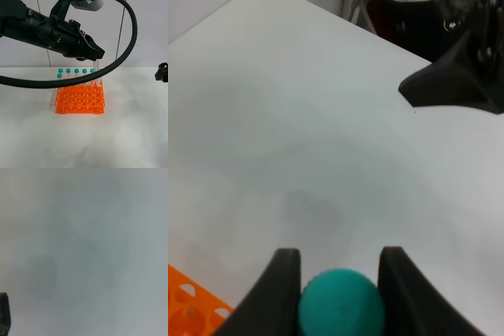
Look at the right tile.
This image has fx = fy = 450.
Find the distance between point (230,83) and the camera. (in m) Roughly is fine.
Approx. 0.56 meters
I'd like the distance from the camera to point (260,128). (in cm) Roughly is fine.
Approx. 52 centimeters
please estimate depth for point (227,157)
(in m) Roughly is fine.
Approx. 0.49 meters
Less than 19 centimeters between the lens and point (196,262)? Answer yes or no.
No
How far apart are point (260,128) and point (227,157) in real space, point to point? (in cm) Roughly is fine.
Approx. 6 centimeters
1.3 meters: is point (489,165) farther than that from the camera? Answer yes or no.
No
